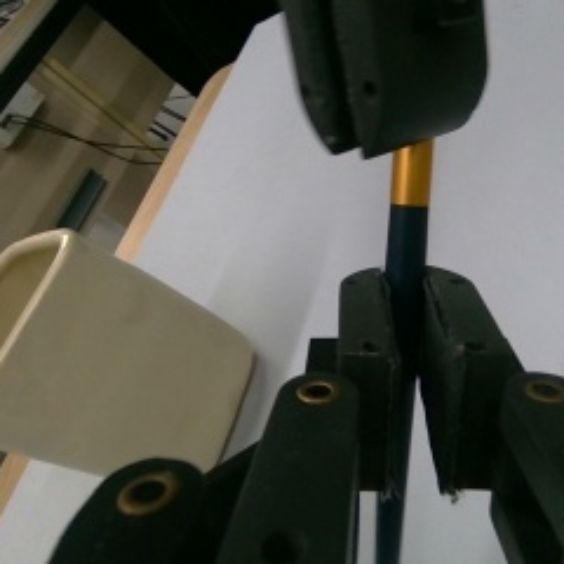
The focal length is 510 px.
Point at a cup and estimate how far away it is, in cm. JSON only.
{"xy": [74, 353], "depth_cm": 18.3}
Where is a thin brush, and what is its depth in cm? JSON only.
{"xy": [410, 229], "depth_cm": 8.8}
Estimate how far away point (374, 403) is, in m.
0.075
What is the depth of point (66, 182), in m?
1.369
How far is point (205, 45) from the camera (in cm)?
128.5
